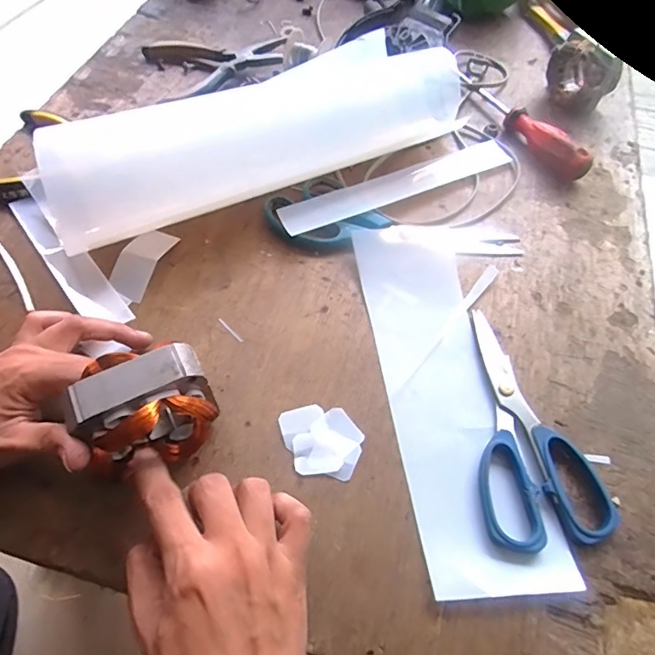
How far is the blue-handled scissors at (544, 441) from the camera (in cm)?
34.2
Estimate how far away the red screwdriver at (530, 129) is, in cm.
51.5
